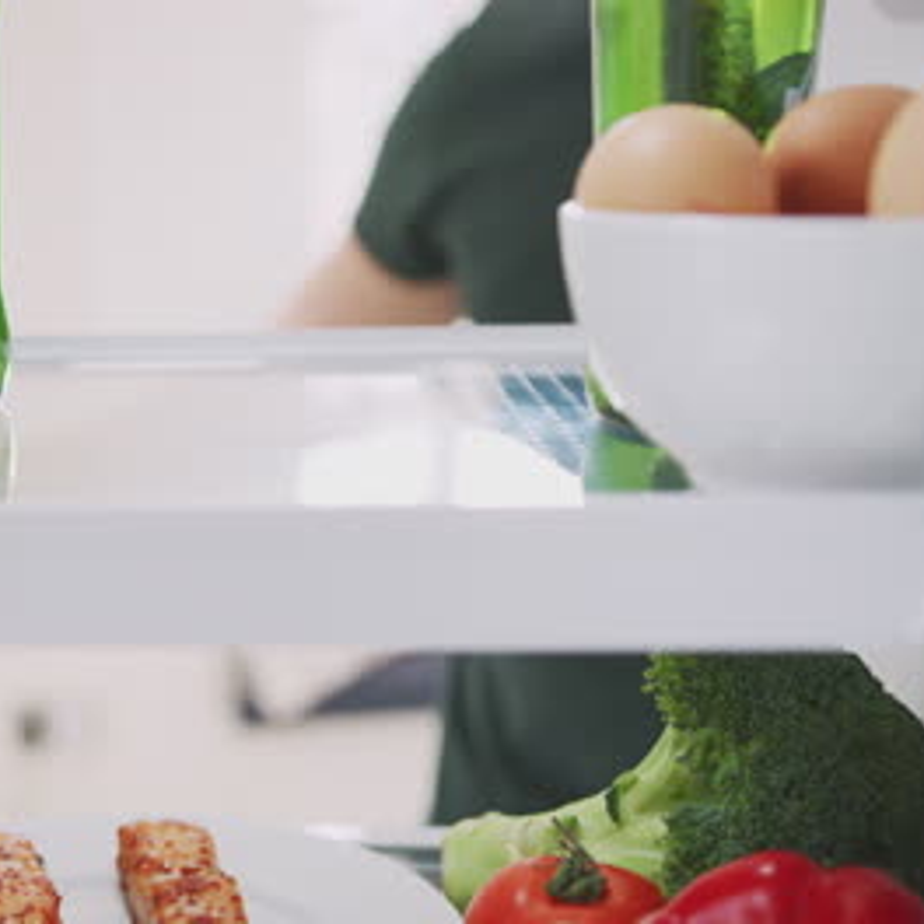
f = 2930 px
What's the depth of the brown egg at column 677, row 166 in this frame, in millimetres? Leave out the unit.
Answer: 790
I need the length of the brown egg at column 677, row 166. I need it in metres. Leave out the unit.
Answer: 0.050
